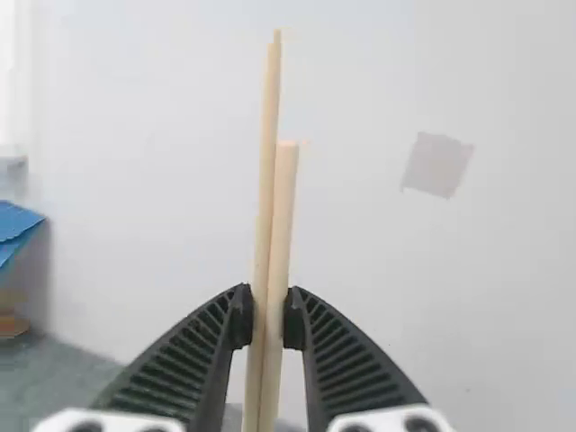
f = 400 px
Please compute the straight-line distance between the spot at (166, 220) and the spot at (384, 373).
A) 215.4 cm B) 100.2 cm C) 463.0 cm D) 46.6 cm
D) 46.6 cm
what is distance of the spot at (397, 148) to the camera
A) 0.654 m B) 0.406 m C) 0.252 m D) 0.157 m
B) 0.406 m
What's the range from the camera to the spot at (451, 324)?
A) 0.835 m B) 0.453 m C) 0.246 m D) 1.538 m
B) 0.453 m
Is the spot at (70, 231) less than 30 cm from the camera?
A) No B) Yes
A) No
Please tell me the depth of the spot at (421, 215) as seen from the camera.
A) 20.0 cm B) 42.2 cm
B) 42.2 cm
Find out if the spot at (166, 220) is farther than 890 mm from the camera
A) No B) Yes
A) No
